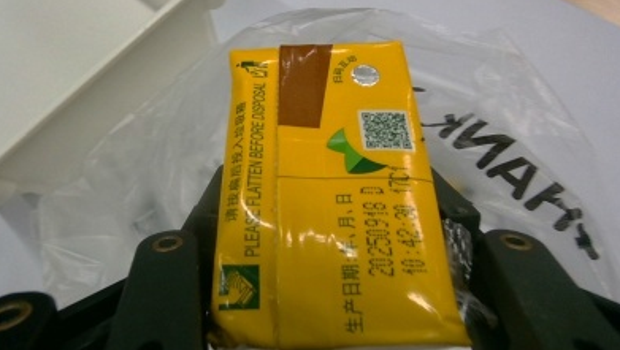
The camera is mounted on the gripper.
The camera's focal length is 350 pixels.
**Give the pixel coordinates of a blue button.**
I can't answer that: there isn't a blue button in the photo.

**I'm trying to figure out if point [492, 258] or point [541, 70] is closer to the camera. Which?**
point [492, 258]

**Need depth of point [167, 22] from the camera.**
203 millimetres

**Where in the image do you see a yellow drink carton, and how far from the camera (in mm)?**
[327, 198], 73 millimetres

